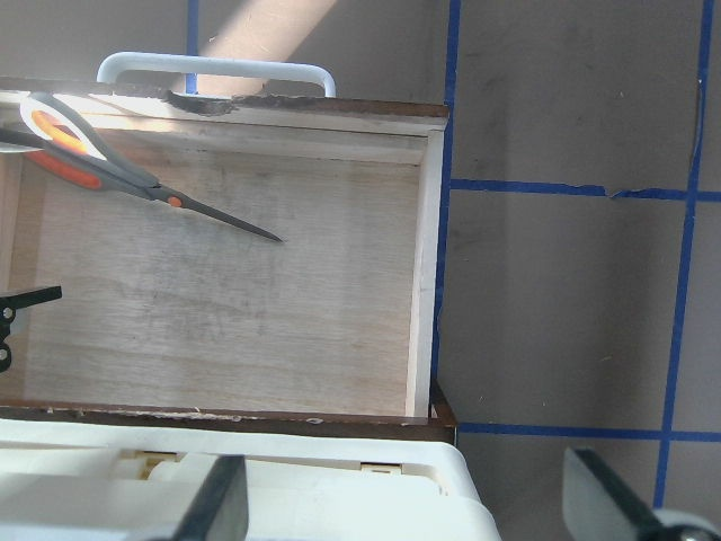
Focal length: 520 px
jaw tips to the white bar handle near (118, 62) forward along the tool axis: 217 mm
finger alignment to the white bar handle: Left 182 mm / up 181 mm
distance, fingertips to the scissors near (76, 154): 313 mm
